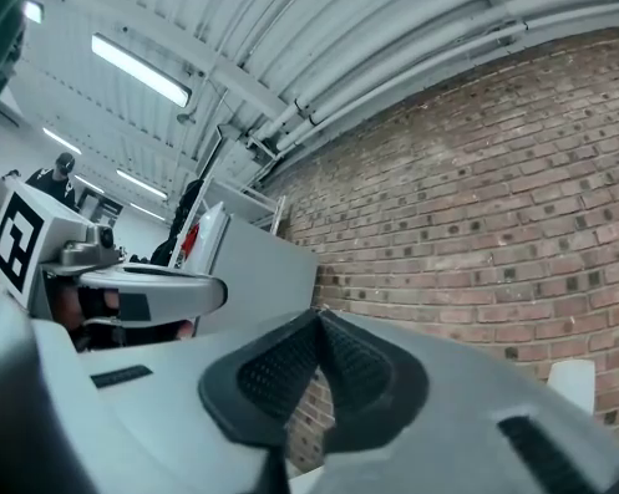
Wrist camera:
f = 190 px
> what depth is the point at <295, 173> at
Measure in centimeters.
Its depth is about 170.3cm.
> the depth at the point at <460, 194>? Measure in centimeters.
58.2cm.
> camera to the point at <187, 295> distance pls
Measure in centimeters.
Roughly 10.9cm.
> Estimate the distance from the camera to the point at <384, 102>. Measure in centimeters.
It's roughly 102.6cm from the lens.
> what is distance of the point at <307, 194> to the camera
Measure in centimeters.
The point at <307, 194> sits about 140.9cm away.
